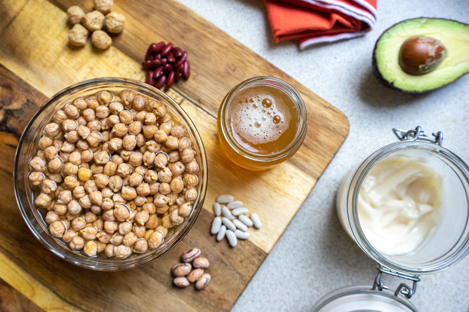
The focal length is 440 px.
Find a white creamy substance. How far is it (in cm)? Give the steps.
Location: (399, 204)
Edges: (385, 253), (412, 157)
Size in pixels = sqrt((412 - 385)^2 + (253 - 157)^2) = 100 px
Actual size: about 8.2 cm
Depth = focal length * actual size / size in pixels = 440 * 8.2 / 100 = 36.1 cm
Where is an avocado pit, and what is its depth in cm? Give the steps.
Location: (421, 54)
Edges: (399, 61), (445, 47)
Size in pixels = sqrt((445 - 399)^2 + (61 - 47)^2) = 48 px
Actual size: about 4.0 cm
Depth = focal length * actual size / size in pixels = 440 * 4.0 / 48 = 36.7 cm
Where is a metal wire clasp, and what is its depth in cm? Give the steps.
Location: (418, 135)
Edges: (392, 130), (442, 138)
Size in pixels = sqrt((442 - 392)^2 + (138 - 130)^2) = 51 px
Actual size: about 4.1 cm
Depth = focal length * actual size / size in pixels = 440 * 4.1 / 51 = 35.4 cm
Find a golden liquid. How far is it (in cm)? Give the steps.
Location: (260, 124)
Edges: (237, 164), (280, 89)
Size in pixels = sqrt((280 - 237)^2 + (164 - 89)^2) = 86 px
Actual size: about 6.6 cm
Depth = focal length * actual size / size in pixels = 440 * 6.6 / 86 = 33.8 cm
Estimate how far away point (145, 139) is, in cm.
33.6
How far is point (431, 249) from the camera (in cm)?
35.5
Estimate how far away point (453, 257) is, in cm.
33.3
